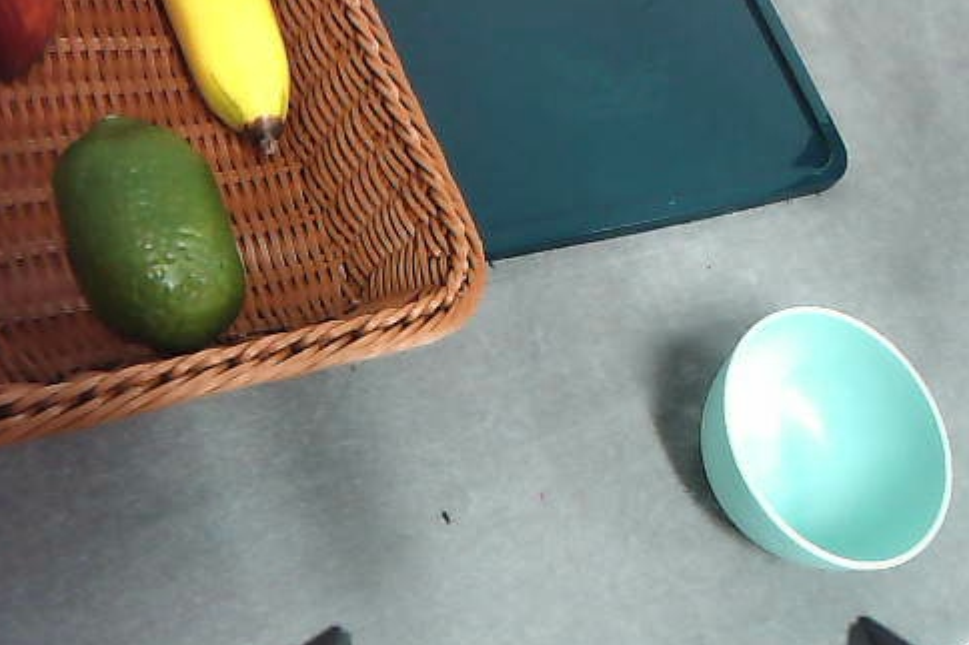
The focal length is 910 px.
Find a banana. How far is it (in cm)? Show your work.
Position in the image: (217, 29)
Edges: (184, 59), (278, 25)
Size in the image = sqrt((278 - 184)**2 + (59 - 25)**2) = 100 px
True size ~ 3.7 cm
Distance from the camera = focal length * true size / size in the image = 910 * 3.7 / 100 = 33.7 cm
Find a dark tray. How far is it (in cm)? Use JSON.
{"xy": [589, 101], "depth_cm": 47.1}
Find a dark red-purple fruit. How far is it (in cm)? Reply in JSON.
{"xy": [1, 5], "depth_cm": 30.2}
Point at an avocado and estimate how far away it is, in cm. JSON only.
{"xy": [151, 233], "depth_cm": 28.9}
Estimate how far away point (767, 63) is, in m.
0.542
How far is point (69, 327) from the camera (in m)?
0.318
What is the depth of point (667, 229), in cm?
46.9
